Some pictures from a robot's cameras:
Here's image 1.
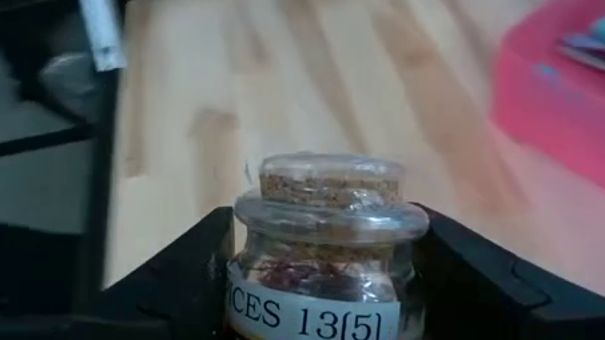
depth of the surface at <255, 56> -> Approx. 38.7 centimeters
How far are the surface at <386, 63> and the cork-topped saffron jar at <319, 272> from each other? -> Approx. 31.8 centimeters
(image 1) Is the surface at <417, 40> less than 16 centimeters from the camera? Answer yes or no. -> No
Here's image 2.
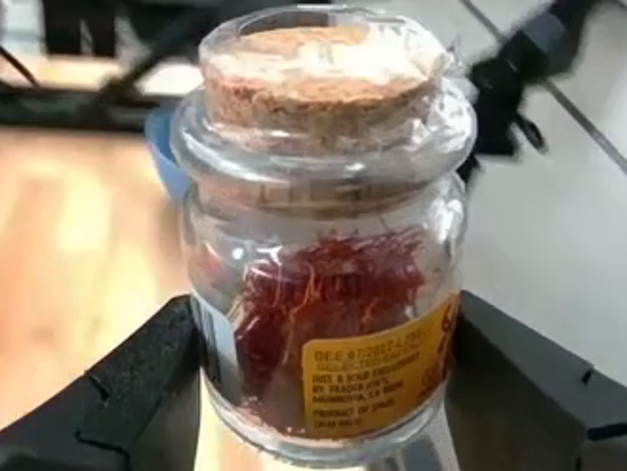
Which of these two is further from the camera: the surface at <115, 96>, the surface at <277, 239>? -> The surface at <115, 96>
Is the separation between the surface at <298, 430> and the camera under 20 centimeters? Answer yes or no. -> Yes
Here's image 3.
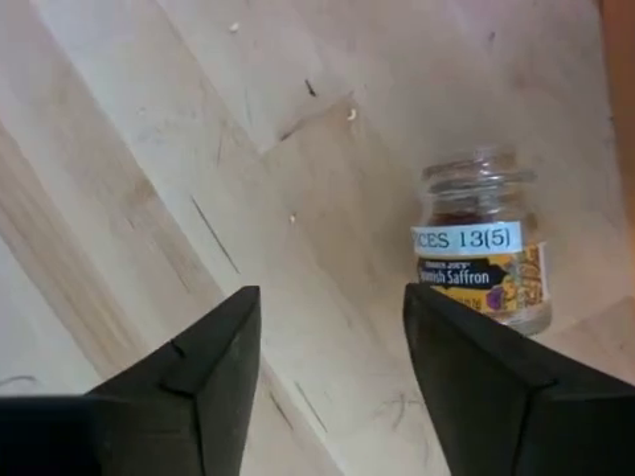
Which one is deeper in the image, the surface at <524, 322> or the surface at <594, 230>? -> The surface at <594, 230>
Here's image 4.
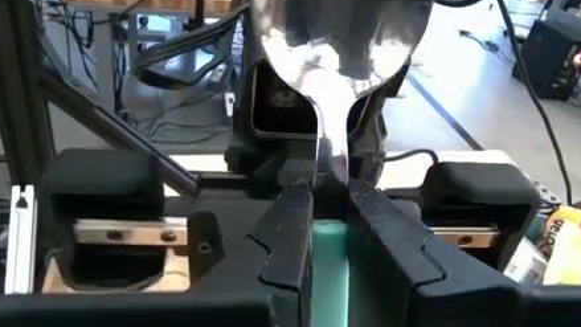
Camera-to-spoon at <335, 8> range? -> Approx. 9.6 centimeters
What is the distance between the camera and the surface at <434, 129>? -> Approx. 277.0 centimeters
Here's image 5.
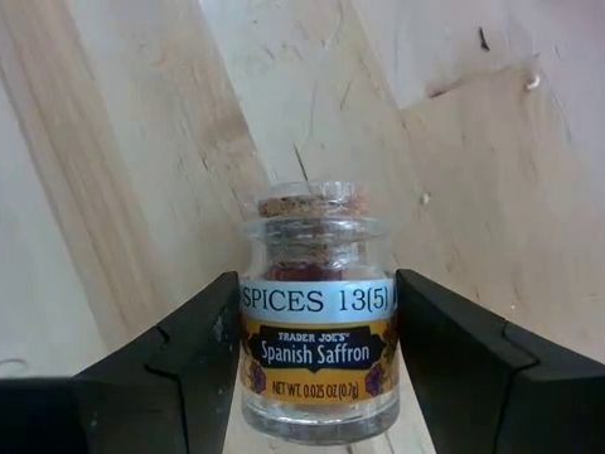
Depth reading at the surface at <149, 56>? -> Approx. 13.8 centimeters
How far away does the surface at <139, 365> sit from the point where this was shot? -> Approx. 6.1 centimeters
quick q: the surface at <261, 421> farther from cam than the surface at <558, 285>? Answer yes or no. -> No
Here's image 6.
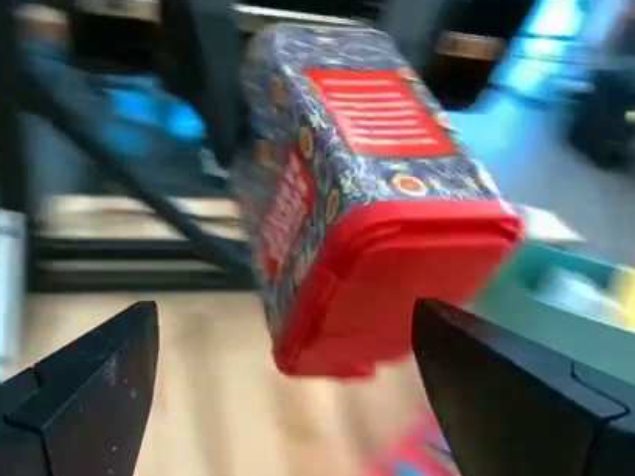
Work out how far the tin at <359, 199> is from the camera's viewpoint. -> Approx. 9.8 centimeters
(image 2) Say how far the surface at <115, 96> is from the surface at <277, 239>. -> Approx. 62.5 centimeters
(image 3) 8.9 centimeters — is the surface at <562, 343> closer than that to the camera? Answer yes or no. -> No
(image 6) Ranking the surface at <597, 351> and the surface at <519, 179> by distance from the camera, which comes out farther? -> The surface at <519, 179>
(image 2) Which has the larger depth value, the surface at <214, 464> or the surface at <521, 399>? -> The surface at <214, 464>
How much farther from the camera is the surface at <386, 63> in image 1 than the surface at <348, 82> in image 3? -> 19.5 centimeters
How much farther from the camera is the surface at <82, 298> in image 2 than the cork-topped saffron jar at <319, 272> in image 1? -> 40.2 centimeters
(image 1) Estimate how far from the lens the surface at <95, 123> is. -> Approx. 35.8 centimeters
